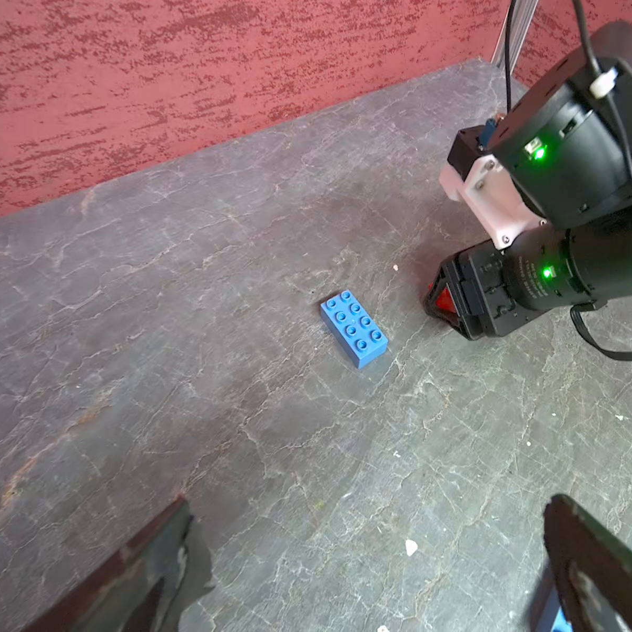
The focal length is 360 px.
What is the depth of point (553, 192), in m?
0.181
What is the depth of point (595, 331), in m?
0.367
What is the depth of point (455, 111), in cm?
56.0
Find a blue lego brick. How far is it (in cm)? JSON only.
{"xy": [347, 319], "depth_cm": 32.1}
